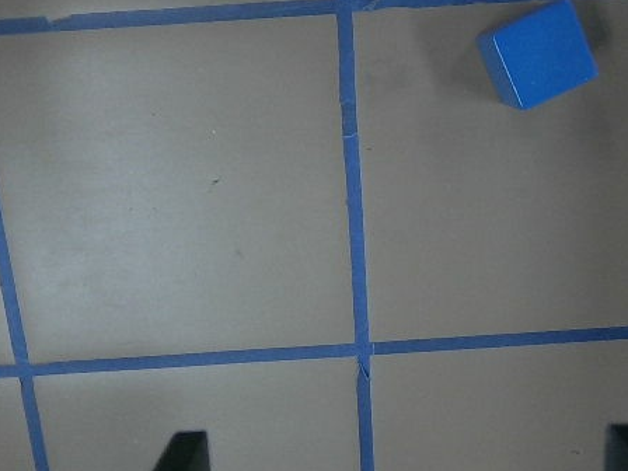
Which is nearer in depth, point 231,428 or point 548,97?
It's point 548,97.
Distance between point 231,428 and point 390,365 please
It comes to 0.128 m.
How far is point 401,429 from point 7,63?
Around 0.372 m, point to point.
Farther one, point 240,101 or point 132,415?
Point 132,415.
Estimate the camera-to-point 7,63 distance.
It's roughly 0.429 m from the lens.
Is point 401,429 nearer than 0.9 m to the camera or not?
Yes.
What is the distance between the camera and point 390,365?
Approximately 0.477 m.
